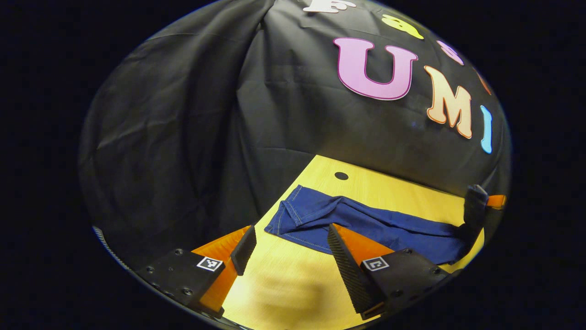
Looking through the camera, the spot at <167, 189> is about 13.9 inches away.
The spot at <283, 77> has a depth from the camera of 19.9 inches.
The range from the camera to the spot at <389, 236> is 9.8 inches.
The range from the camera to the spot at <300, 205> is 13.7 inches.
